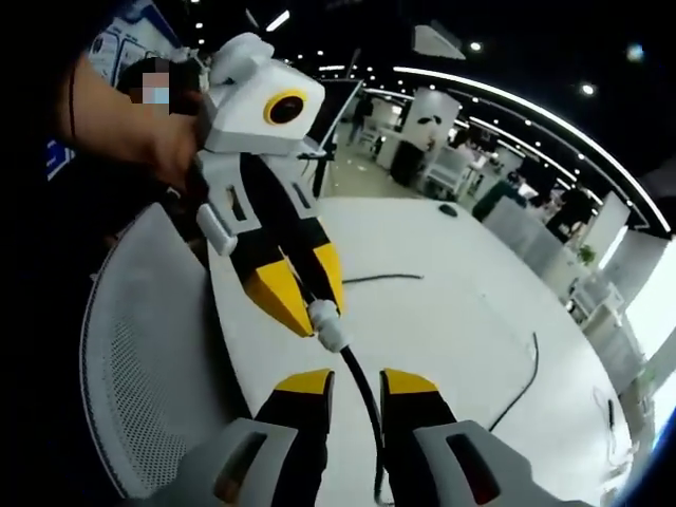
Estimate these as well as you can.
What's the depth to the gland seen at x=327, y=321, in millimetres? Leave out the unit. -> 121
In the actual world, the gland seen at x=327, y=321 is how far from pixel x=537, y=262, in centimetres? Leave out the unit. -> 119.5
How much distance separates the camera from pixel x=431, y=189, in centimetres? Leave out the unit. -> 318.4
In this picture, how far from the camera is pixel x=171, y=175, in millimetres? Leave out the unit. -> 115
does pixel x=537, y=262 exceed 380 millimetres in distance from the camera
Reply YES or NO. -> YES
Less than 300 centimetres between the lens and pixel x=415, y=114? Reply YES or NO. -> NO
